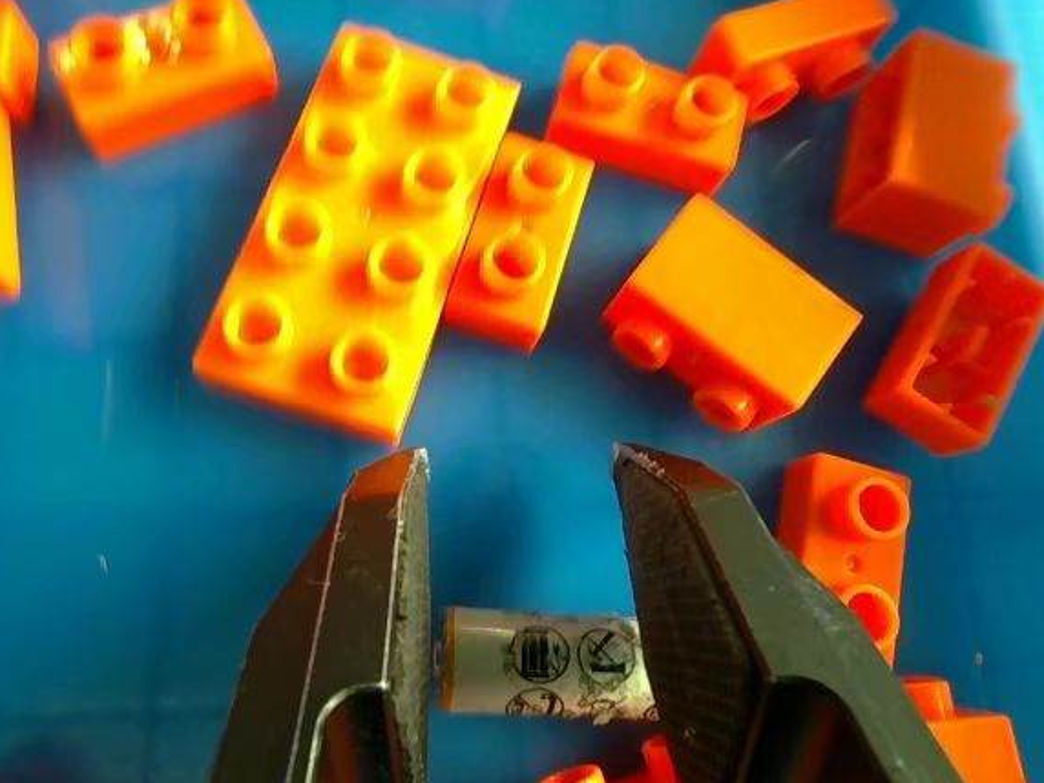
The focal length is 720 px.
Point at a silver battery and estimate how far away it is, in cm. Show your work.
Pixel: (508, 661)
Edge pixels: (547, 713), (552, 615)
Size in pixels = √((552 − 547)² + (713 − 615)²) = 98 px
Physical size ≈ 1.3 cm
Depth = focal length × physical size ÷ size in pixels = 720 × 1.3 ÷ 98 = 9.6 cm
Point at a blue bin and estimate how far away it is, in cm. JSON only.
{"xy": [93, 522], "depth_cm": 10.4}
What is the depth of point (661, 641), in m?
0.08
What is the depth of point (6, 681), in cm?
9.7
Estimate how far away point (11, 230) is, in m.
0.11
